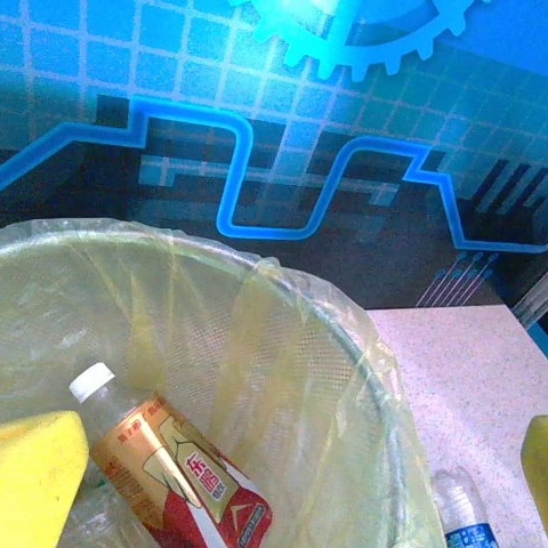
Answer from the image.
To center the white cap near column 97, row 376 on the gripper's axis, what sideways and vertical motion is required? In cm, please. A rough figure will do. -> Left 16 cm, down 15 cm
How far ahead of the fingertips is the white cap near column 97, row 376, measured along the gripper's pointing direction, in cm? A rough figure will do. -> 19 cm
